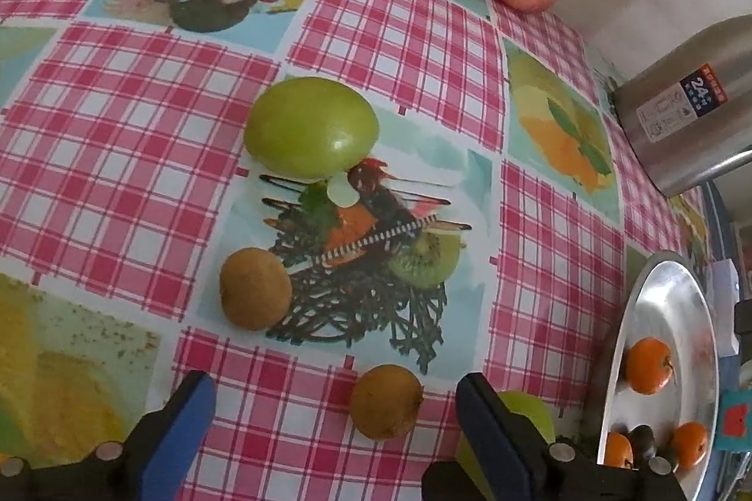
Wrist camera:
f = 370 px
To reach the kiwi at (426, 261), does the small brown fruit at (254, 280) need to go left or right, judging by the image? Answer: right
Is a gripper opening of 1 centimeter wide enough to fit around the small brown fruit at (254, 280)? Answer yes or no. Answer: no
